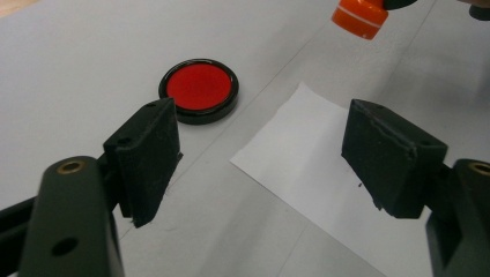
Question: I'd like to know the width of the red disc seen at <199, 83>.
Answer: approx. 5.5 cm

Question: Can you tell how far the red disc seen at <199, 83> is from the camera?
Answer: approx. 22.0 cm

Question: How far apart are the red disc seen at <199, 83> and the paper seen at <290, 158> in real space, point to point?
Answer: approx. 10.2 cm

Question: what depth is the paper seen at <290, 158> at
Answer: approx. 19.5 cm

